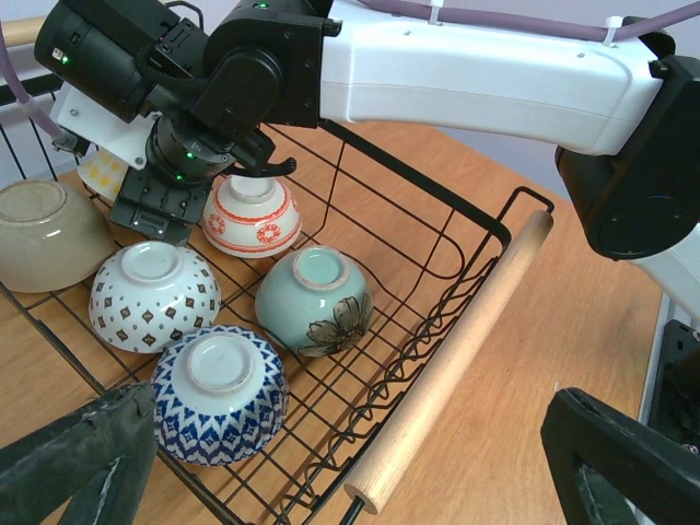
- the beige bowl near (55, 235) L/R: left
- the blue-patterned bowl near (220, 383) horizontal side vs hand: left
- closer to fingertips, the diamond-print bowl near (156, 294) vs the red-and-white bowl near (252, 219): diamond-print bowl
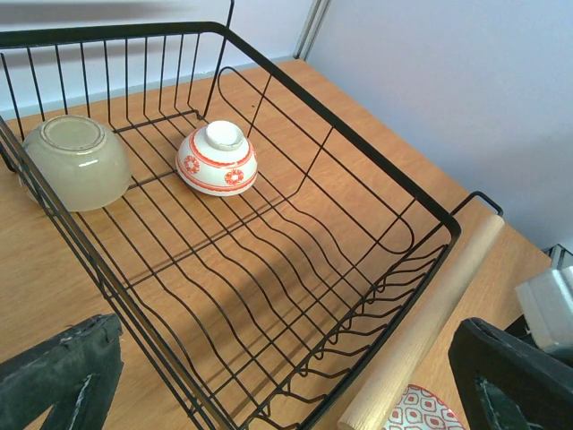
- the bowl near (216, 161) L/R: left
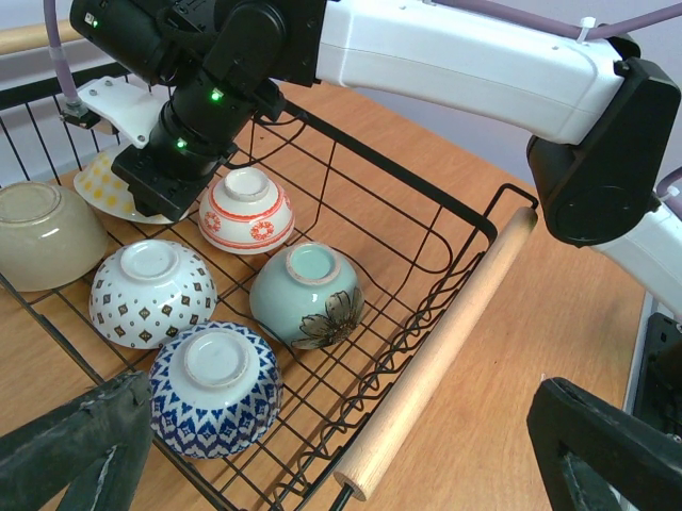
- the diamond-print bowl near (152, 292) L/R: left
